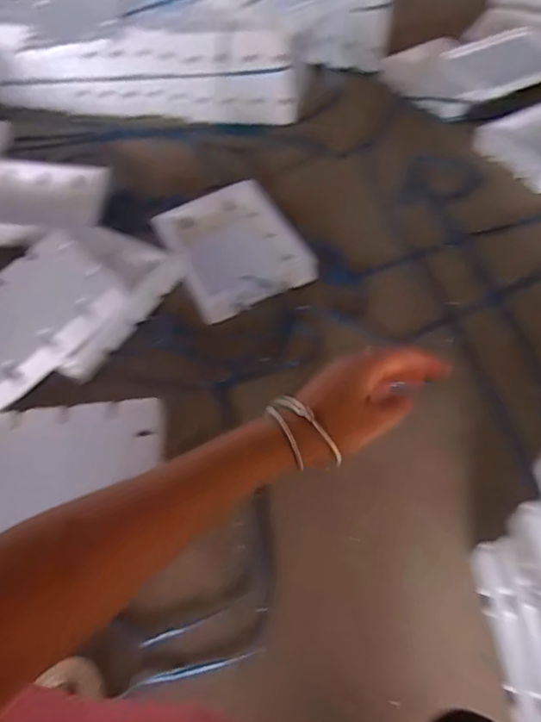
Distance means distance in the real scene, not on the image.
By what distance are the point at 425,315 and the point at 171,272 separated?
0.55 metres

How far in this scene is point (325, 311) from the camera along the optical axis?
3.526ft

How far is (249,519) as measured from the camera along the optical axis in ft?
2.65

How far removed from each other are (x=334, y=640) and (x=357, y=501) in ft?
0.69

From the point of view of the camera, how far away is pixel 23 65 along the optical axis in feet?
4.66

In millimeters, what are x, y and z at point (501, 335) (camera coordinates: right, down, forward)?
(462, -51, 1004)

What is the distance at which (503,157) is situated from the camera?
4.215ft

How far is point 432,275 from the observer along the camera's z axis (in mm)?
1089

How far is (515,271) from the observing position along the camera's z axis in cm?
105.1

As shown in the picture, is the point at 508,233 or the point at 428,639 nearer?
the point at 428,639

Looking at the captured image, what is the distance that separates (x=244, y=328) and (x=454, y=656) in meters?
0.67

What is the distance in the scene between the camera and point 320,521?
33.11 inches

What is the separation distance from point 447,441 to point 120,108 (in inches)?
53.61

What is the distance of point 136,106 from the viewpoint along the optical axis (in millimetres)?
1511

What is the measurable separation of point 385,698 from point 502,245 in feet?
2.89

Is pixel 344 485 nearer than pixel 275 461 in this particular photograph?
No

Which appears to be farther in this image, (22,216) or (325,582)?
(22,216)

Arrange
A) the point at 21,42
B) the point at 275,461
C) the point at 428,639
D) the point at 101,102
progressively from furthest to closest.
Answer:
the point at 101,102, the point at 21,42, the point at 428,639, the point at 275,461

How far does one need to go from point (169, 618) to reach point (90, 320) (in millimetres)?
551

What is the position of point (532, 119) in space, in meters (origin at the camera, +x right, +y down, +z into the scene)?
(0.690, -0.635, 1.322)

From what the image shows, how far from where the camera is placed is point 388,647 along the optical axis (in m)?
0.74

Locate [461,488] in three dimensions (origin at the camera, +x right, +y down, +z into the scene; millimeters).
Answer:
(307, 206, 808)

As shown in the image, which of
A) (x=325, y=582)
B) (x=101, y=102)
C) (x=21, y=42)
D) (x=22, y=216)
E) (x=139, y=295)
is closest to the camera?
(x=325, y=582)
